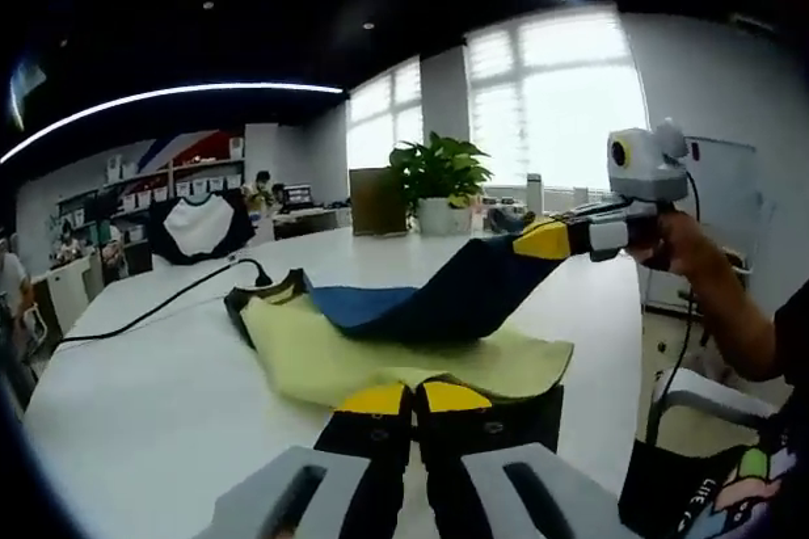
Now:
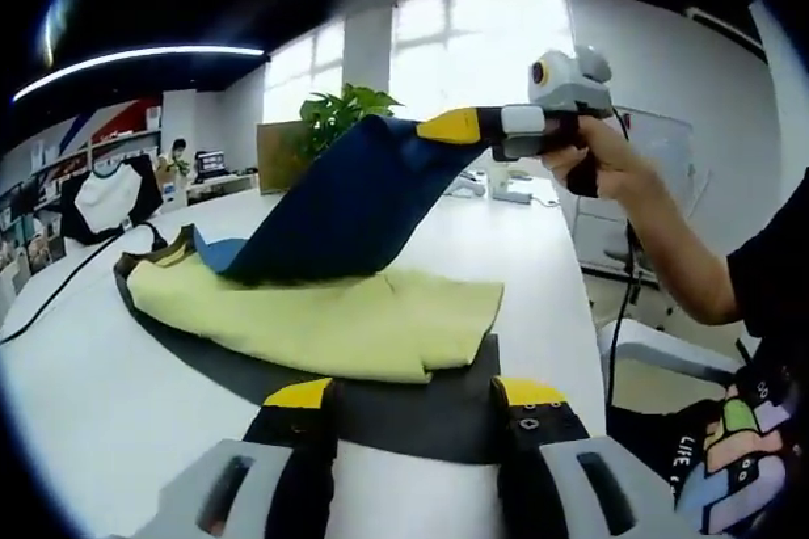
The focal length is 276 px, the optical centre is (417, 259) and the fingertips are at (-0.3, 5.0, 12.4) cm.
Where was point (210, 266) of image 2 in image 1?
[323, 312]
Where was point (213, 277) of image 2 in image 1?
[328, 322]
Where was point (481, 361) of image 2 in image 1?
[548, 407]
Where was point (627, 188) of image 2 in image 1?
[694, 267]
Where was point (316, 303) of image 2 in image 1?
[426, 358]
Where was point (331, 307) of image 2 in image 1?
[437, 361]
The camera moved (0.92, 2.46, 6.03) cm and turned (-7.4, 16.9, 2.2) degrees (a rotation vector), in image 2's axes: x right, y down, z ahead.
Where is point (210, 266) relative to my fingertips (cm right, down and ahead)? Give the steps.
In image 1: (323, 312)
Lens distortion: too large to triangulate
Depth by eye ≈ 23.4 cm
Right of the camera ≈ -22.1 cm
Down from the camera ≈ 0.8 cm
Offset = (right, down, depth) - fingertips = (-22.1, 0.8, 23.4) - (-0.3, 5.0, 12.4) = (-21.8, -4.2, 11.0) cm
Would closing now pinch that exact spot? no
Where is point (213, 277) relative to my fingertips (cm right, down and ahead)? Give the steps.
In image 1: (328, 322)
Lens distortion: too large to triangulate
Depth by eye ≈ 22.1 cm
Right of the camera ≈ -20.5 cm
Down from the camera ≈ 1.8 cm
Offset = (right, down, depth) - fingertips = (-20.5, 1.8, 22.1) - (-0.3, 5.0, 12.4) = (-20.2, -3.2, 9.7) cm
Would closing now pinch that exact spot? no
